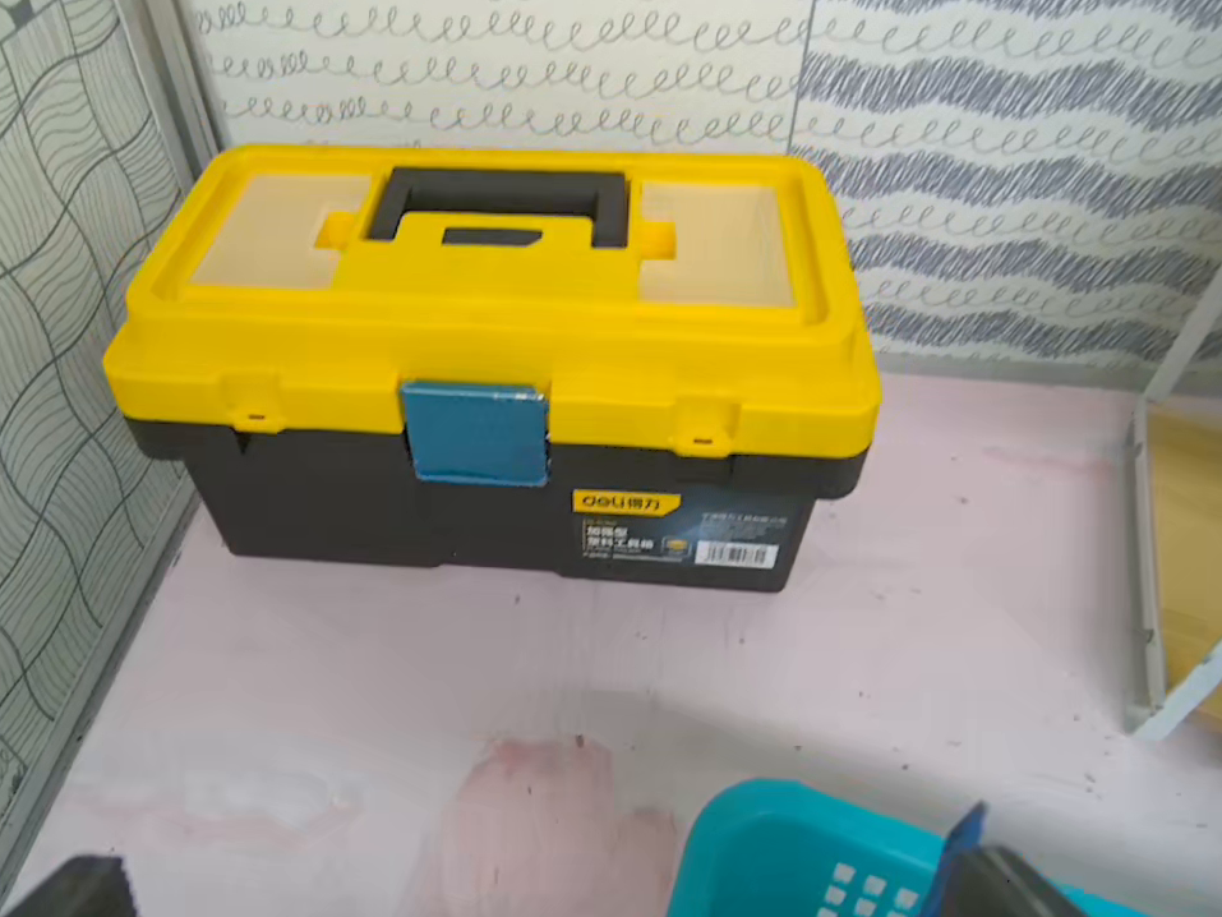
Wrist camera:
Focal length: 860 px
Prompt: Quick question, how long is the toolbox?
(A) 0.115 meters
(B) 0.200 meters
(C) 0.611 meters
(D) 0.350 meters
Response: (D)

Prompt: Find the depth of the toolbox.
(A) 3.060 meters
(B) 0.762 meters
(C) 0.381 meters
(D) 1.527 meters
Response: (C)

